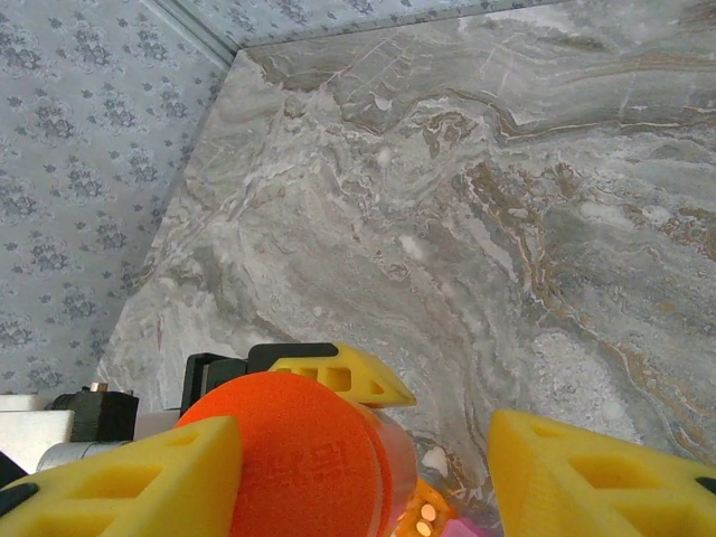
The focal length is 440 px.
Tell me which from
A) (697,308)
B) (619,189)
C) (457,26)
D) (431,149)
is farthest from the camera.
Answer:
(457,26)

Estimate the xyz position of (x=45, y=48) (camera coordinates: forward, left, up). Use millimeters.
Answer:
(563, 409, 287)

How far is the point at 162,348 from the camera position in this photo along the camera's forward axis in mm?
560

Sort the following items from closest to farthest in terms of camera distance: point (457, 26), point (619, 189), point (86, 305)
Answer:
point (619, 189)
point (457, 26)
point (86, 305)

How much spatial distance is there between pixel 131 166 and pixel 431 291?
543mm

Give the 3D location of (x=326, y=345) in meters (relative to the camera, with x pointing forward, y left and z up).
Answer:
(0.184, 0.014, -0.032)

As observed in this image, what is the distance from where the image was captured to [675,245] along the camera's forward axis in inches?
11.25

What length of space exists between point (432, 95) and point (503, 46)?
79 millimetres

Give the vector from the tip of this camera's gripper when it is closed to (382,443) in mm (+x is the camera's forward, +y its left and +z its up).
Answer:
(21, -5, -10)

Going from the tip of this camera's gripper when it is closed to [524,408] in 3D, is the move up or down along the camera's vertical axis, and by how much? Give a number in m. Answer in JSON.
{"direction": "down", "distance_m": 0.063}

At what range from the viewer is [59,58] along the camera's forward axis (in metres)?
0.576

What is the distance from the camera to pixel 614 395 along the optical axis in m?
0.279

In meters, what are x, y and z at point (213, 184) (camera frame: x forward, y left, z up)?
(0.615, 0.207, 0.120)

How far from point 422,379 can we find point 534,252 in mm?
134

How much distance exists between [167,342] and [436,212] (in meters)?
0.386

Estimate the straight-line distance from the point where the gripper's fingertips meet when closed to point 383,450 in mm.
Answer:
23

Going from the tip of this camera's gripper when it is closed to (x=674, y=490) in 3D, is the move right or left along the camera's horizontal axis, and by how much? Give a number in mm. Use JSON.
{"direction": "right", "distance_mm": 42}

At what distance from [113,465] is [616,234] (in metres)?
0.330

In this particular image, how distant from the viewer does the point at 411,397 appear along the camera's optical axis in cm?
17.8

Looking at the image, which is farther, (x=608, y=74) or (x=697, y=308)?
(x=608, y=74)

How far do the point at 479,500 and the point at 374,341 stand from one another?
14.8 cm

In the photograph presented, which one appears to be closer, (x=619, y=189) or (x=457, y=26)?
(x=619, y=189)

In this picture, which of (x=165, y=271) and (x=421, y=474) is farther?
(x=165, y=271)

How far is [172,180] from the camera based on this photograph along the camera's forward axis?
0.730m

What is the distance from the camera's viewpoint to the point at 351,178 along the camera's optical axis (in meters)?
0.468

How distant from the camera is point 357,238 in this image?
43.8 centimetres

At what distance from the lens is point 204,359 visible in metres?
0.201
